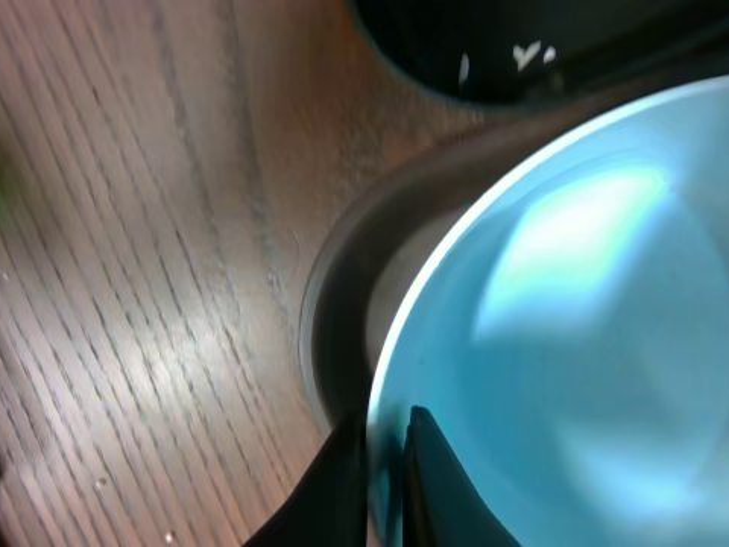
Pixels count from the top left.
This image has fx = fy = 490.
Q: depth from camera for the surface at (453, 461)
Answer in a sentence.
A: The camera is 73 millimetres from the surface at (453, 461).
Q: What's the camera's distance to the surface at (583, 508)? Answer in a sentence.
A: It's about 123 millimetres away.
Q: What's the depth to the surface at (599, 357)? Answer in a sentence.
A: That's 119 millimetres.
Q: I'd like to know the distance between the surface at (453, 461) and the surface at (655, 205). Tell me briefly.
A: About 75 millimetres.
